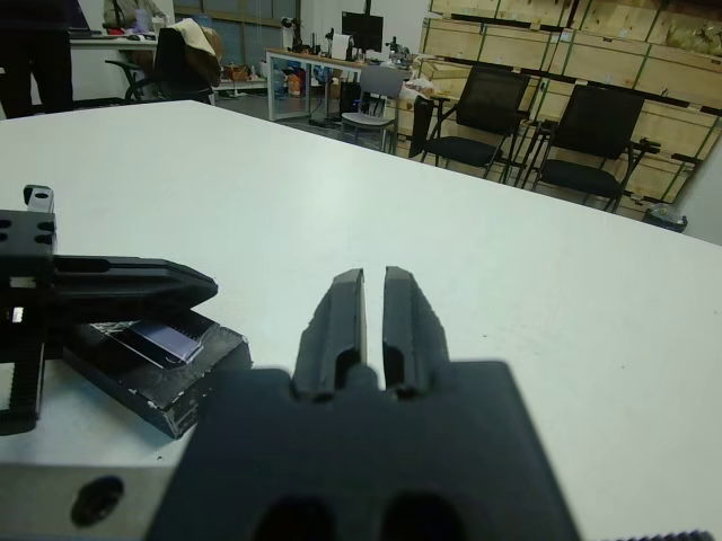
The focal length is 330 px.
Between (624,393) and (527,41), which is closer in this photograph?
(624,393)

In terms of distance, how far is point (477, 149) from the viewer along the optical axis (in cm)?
235.6

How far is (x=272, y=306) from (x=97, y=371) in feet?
0.355

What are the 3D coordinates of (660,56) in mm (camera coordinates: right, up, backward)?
(1892, 1527, -2115)

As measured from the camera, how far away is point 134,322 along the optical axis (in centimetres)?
18.5

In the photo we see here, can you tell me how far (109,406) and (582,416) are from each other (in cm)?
26.4

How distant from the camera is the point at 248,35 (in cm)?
406.8

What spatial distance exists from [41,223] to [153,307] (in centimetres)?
6.0

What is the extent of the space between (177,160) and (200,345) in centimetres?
40.1

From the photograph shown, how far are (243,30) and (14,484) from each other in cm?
522.2

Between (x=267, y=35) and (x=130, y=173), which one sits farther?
(x=267, y=35)

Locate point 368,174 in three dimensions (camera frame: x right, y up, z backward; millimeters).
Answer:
(-6, 179, -519)

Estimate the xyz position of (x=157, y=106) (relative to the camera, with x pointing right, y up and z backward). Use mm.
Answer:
(-460, 391, -709)

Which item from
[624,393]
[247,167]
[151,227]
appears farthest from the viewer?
[247,167]

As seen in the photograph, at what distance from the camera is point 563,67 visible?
2.454m

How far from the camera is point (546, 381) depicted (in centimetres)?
22.3

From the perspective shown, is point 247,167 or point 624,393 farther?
point 247,167

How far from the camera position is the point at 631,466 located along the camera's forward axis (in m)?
0.180

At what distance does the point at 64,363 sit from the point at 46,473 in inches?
2.68

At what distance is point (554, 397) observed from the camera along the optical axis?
0.696 feet

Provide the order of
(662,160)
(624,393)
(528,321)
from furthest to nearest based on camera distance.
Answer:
(662,160), (528,321), (624,393)

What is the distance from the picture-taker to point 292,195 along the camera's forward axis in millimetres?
417

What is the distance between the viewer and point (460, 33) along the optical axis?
9.210 ft
